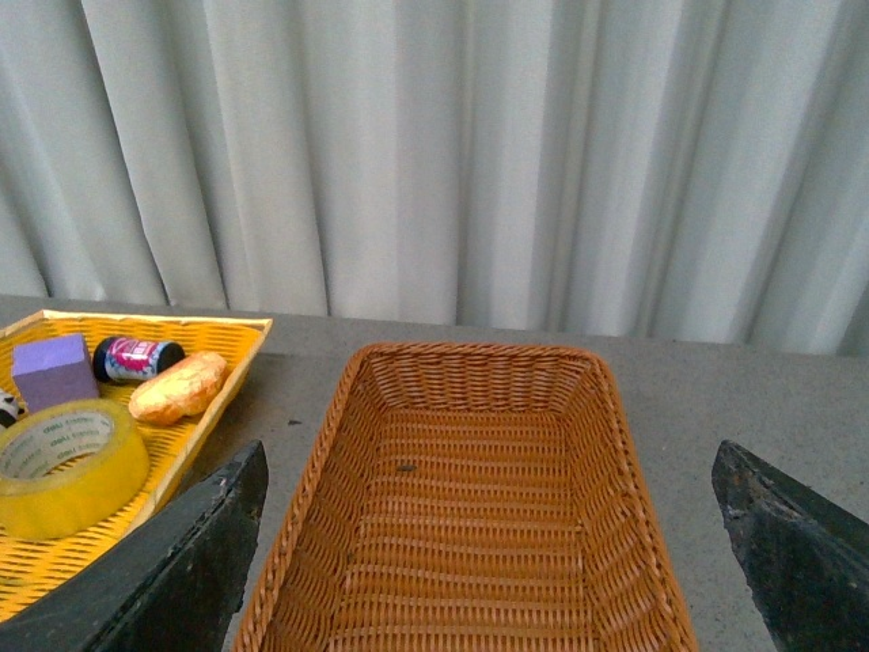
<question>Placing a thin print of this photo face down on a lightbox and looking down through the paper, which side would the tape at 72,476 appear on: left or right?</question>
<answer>right</answer>
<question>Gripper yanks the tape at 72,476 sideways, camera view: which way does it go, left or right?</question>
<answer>right</answer>
